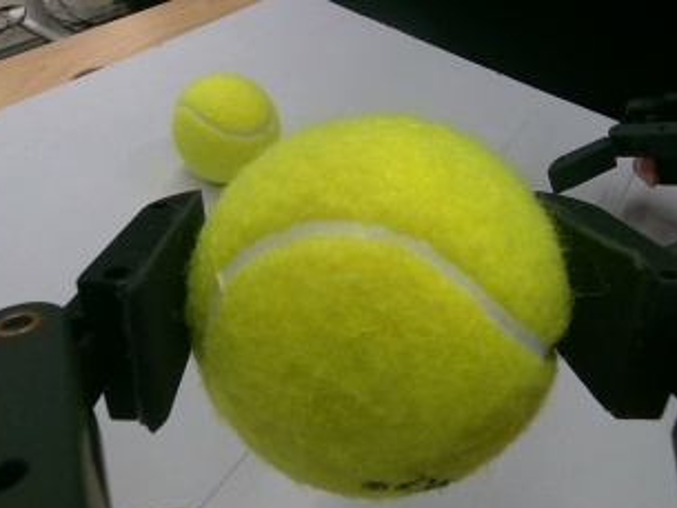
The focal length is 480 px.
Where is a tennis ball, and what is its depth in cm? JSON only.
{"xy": [378, 293], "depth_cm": 7.3}
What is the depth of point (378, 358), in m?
0.07
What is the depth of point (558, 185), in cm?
31.0
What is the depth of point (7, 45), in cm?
164.5
